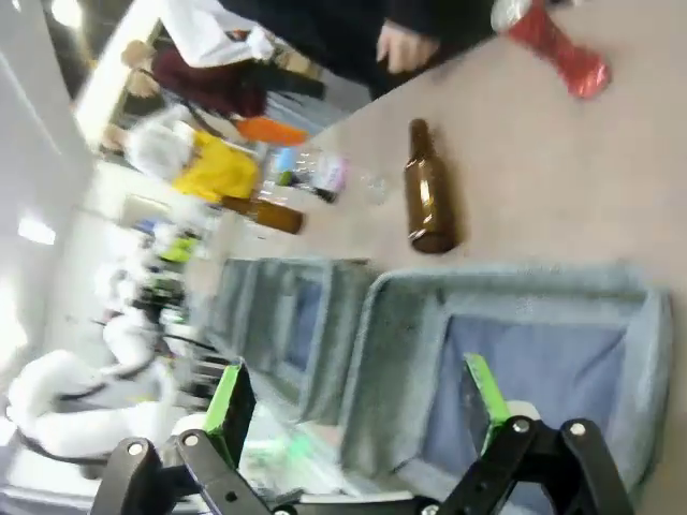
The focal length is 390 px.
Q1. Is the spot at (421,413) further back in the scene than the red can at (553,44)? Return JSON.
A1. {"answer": true}

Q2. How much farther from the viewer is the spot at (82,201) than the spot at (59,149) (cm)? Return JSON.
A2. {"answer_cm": 121.6}

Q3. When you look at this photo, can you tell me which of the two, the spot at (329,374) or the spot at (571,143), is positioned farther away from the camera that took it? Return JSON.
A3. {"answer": "spot at (329,374)"}

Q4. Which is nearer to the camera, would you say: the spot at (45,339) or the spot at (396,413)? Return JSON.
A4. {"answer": "spot at (396,413)"}

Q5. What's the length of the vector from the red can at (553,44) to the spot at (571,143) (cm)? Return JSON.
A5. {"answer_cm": 10.3}

